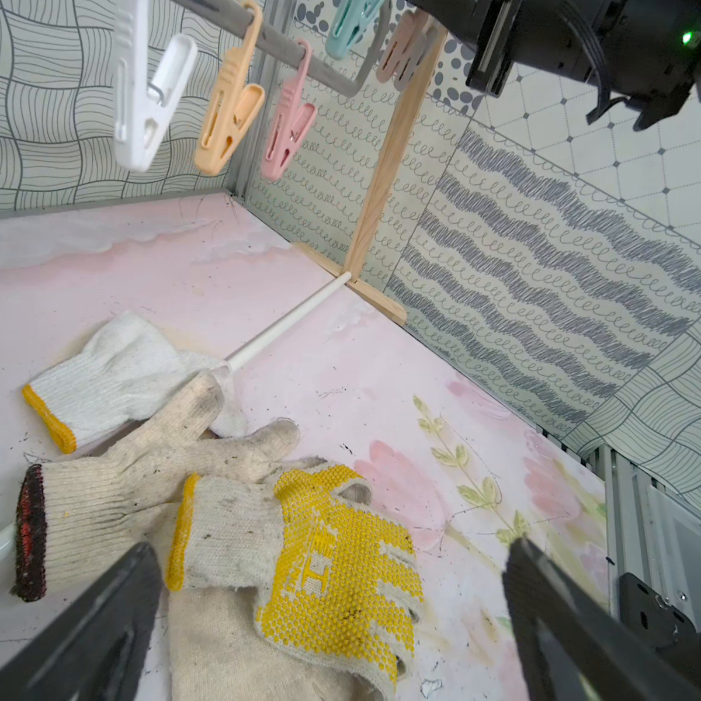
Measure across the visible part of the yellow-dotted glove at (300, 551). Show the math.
Physical span ≈ 17.8 cm
Endpoints: (183, 497), (419, 607)
Span in the image = √((419 − 183)² + (607 − 497)²) = 260 px
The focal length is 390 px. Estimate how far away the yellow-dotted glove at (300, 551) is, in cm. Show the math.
Depth = focal length × physical span ÷ span in the image = 390 × 17.8 ÷ 260 = 26.7 cm
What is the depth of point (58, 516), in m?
0.228
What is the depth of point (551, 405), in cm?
59.9
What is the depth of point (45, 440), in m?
0.283
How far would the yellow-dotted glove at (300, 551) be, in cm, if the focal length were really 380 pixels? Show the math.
Depth = focal length × physical span ÷ span in the image = 380 × 17.8 ÷ 260 = 26.0 cm
